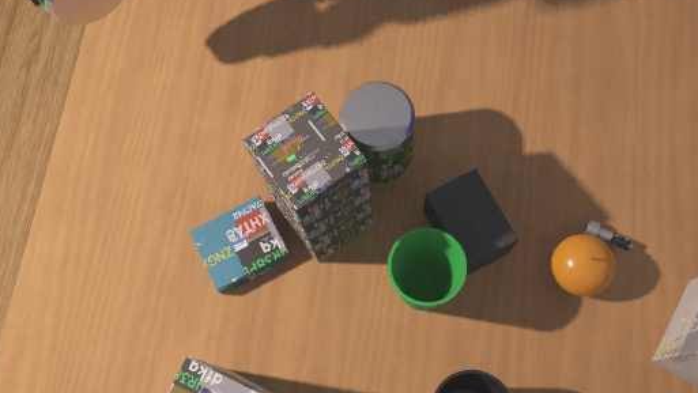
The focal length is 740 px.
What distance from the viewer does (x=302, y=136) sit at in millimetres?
608

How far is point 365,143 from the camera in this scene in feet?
2.315

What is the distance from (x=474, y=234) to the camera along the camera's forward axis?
0.720 metres

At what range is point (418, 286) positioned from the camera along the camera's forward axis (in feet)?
2.526

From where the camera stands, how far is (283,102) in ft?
2.764

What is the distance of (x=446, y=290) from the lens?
2.433ft

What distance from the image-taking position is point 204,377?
1.989 ft

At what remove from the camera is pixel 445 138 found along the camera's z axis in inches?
32.27

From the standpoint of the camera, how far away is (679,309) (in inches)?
29.15
